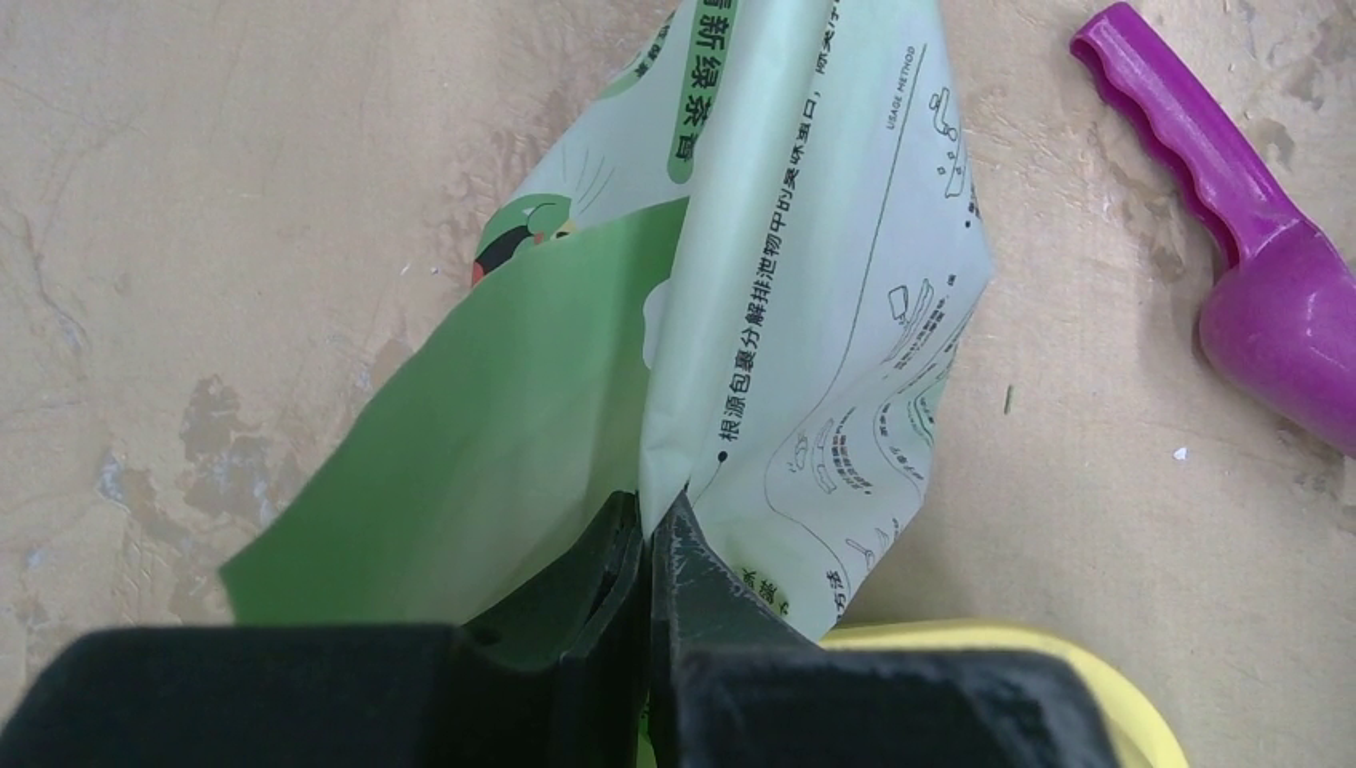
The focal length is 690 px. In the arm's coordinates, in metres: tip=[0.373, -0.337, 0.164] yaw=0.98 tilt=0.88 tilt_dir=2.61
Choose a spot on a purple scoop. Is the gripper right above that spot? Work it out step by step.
Purple scoop: pixel (1278, 312)
Going straight down, the gripper lands at: (691, 466)
Offset right in the picture ≈ 0.214 m
Offset up in the picture ≈ 0.060 m
Picture right, in the arm's axes = (cos(yaw), sin(yaw)) = (cos(0.98), sin(0.98)) = (0.557, 0.830)
Picture up, in the arm's axes = (-sin(yaw), cos(yaw)) = (-0.830, 0.557)
Move = offset right × picture right + offset up × picture up = 0.214 × (0.557, 0.830) + 0.060 × (-0.830, 0.557) = (0.069, 0.211) m
Target = tip + move = (0.373, -0.337) + (0.069, 0.211) = (0.442, -0.126) m
Distance to move = √(0.069² + 0.211²) = 0.222 m
Lined up (within 0.02 m)? 0.222 ≥ 0.02, so no
